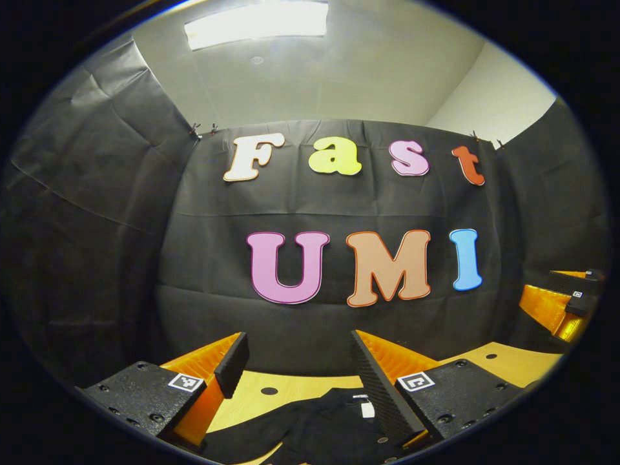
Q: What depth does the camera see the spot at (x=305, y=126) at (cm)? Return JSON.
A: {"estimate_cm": 92.4}
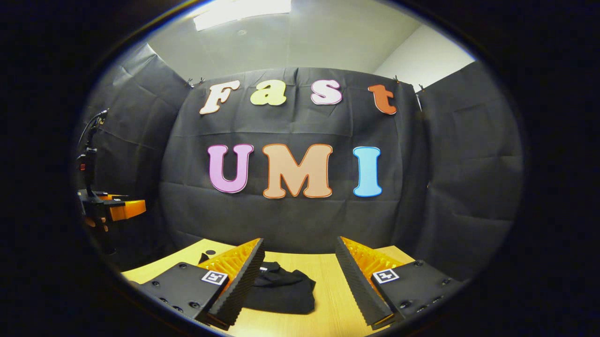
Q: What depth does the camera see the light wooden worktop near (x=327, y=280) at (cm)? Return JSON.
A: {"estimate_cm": 47.4}
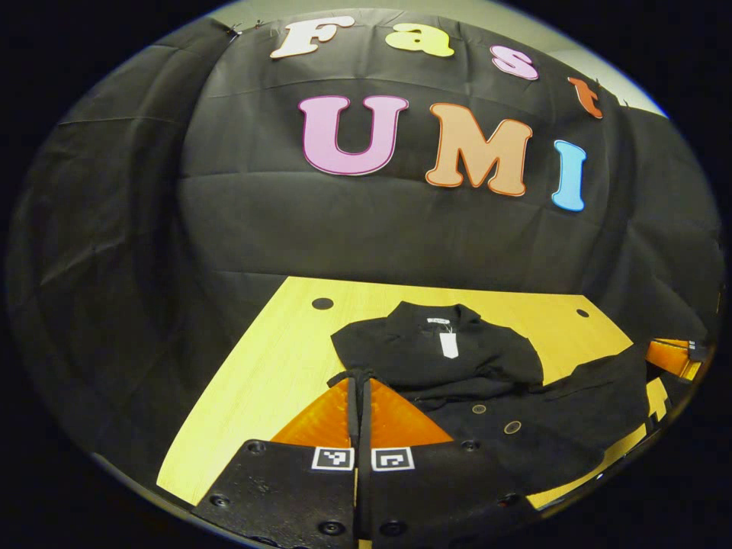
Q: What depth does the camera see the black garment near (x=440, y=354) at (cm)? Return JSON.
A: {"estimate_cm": 35.7}
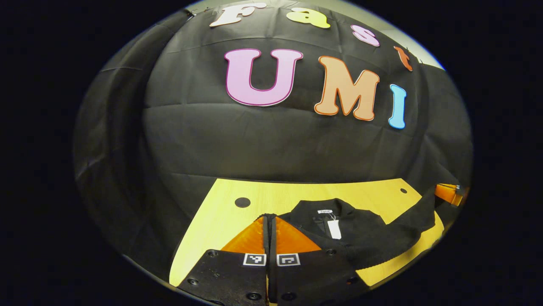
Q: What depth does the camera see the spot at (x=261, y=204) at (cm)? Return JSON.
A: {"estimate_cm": 40.5}
